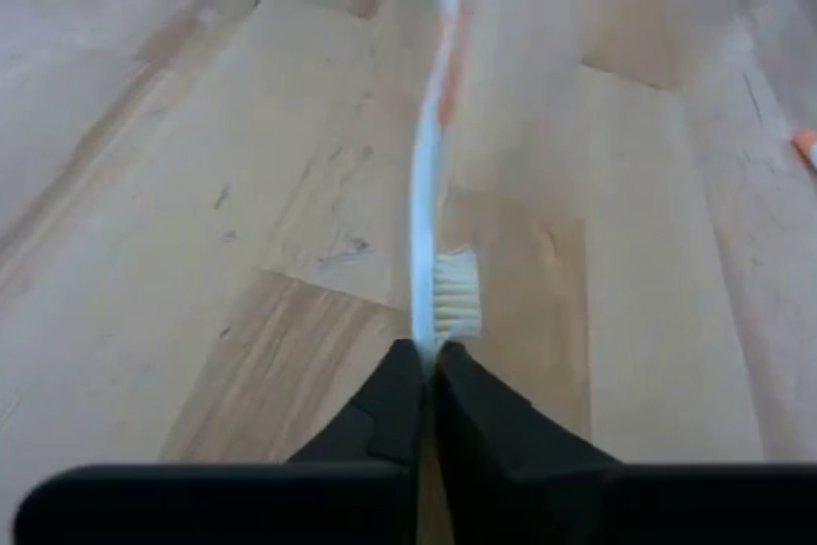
how far to strafe and how far to raise or lower to aim at the toothbrush at (x=447, y=317)
Roughly is fine. 1 centimeter right, 1 centimeter up
What's the depth to the toothbrush at (x=447, y=317)? Roughly is fine. 11 centimeters
